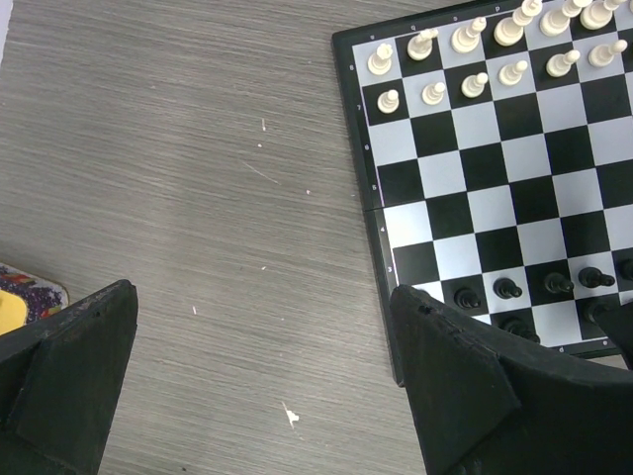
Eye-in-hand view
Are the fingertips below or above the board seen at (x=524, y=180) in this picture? below
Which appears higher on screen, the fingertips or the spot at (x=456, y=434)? the fingertips
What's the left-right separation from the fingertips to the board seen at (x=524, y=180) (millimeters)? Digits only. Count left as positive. -195
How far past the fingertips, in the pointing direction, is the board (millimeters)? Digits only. 158
